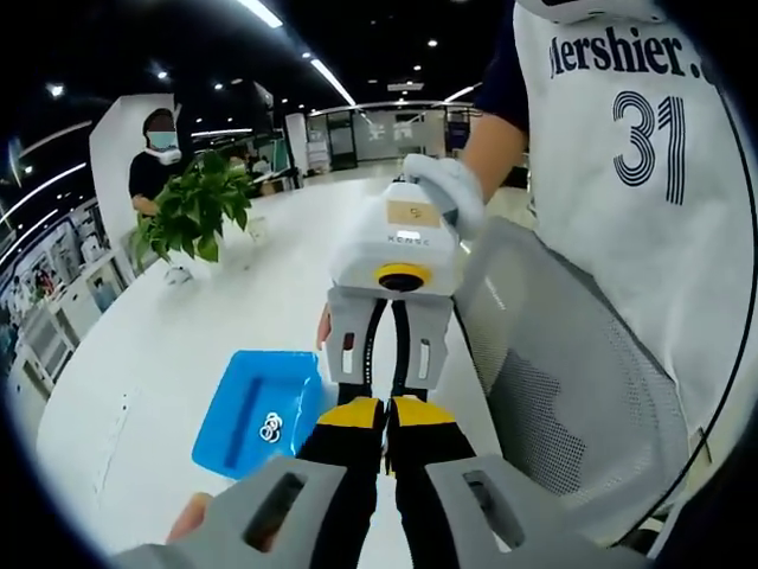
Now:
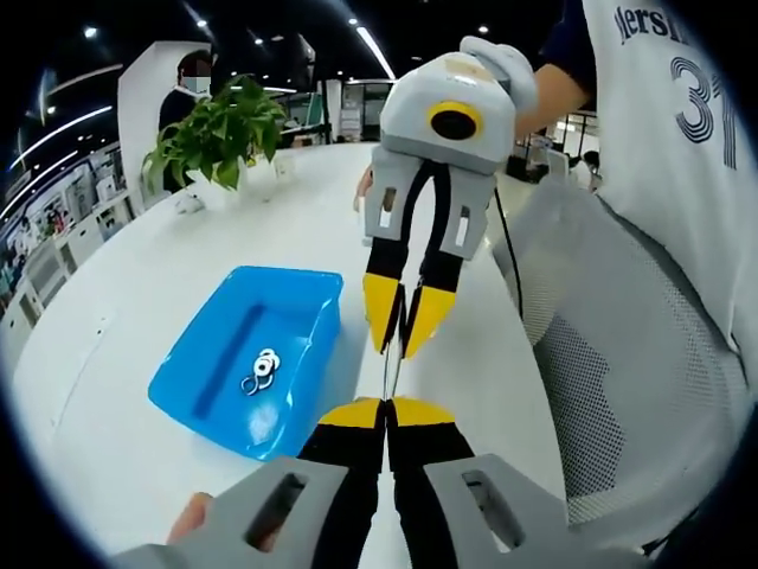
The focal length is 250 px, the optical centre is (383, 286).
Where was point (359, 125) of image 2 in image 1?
[327, 156]
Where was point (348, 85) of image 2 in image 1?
[311, 117]
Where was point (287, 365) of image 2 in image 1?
[287, 423]
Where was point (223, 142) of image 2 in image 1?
[198, 224]
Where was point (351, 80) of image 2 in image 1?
[313, 111]
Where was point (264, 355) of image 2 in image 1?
[270, 417]
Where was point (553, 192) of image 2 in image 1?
[497, 234]
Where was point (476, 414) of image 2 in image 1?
hidden
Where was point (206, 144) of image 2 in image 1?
[183, 225]
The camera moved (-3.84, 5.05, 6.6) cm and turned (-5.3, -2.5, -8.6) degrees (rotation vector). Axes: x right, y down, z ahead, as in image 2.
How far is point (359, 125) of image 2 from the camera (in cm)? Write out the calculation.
In image 1: (327, 156)
Lens distortion: too large to triangulate
Estimated depth ≈ 523.7 cm
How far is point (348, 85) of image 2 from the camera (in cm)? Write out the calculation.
In image 1: (311, 117)
Lens distortion: too large to triangulate
Estimated depth ≈ 459.7 cm
